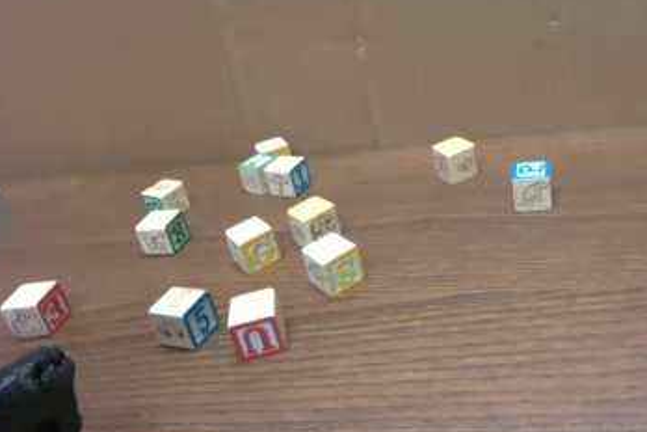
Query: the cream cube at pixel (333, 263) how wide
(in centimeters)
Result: 4.2
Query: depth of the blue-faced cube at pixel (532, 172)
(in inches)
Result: 19.0
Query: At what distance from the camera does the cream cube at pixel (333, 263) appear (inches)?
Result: 16.6
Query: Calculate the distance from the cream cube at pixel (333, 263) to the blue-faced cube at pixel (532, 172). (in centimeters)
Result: 17.5
